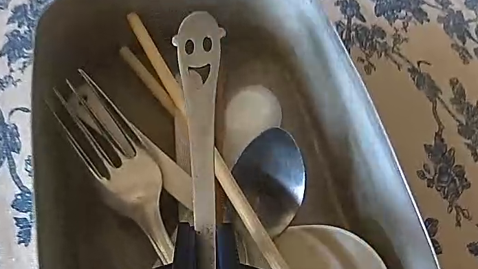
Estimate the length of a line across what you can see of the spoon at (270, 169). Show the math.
Physical size ≈ 3.2 cm
Edges: (252, 140), (296, 212)
Size in the image = √((296 - 252)² + (212 - 140)²) = 84 px
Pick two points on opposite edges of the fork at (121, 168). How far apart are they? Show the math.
Physical size ≈ 2.4 cm
Edges: (97, 184), (148, 153)
Size in the image = √((148 - 97)² + (184 - 153)²) = 60 px
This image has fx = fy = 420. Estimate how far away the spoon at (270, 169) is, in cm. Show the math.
Depth = focal length × physical size / size in the image = 420 × 3.2 / 84 = 16.0 cm
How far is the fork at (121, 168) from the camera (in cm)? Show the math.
Depth = focal length × physical size / size in the image = 420 × 2.4 / 60 = 16.8 cm
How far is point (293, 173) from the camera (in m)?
0.156
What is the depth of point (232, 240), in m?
0.109
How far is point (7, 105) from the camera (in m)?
0.203
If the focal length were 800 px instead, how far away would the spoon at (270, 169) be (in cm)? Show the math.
Depth = focal length × physical size / size in the image = 800 × 3.2 / 84 = 30.5 cm
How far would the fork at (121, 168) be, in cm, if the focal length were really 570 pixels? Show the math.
Depth = focal length × physical size / size in the image = 570 × 2.4 / 60 = 22.8 cm
